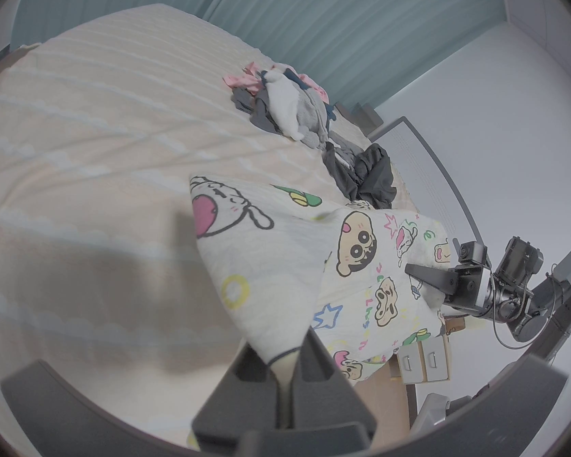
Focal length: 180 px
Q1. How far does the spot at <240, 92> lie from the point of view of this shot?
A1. Around 317 millimeters

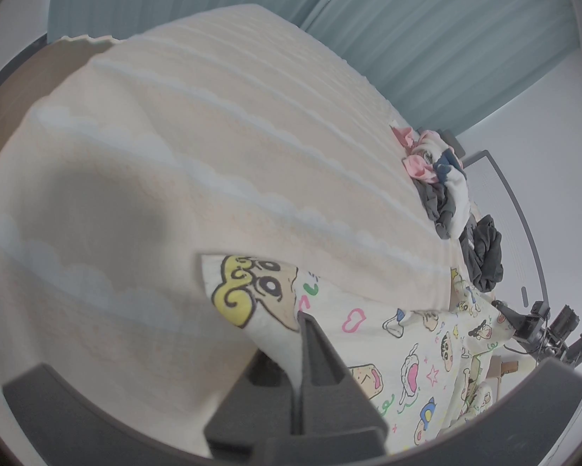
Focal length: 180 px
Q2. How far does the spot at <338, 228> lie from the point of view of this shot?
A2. Around 145 millimeters

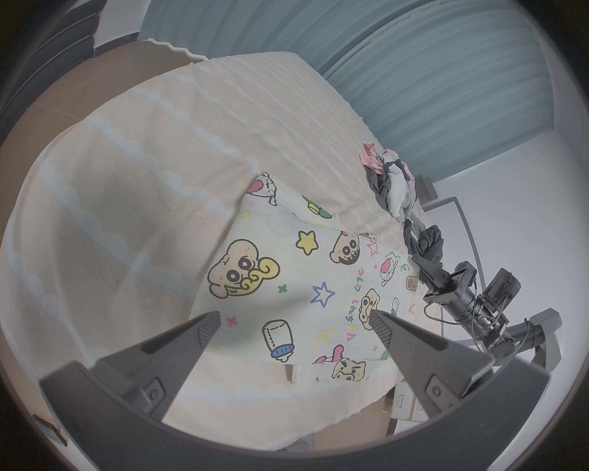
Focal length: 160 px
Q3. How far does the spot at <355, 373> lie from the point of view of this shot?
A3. Around 162 millimeters

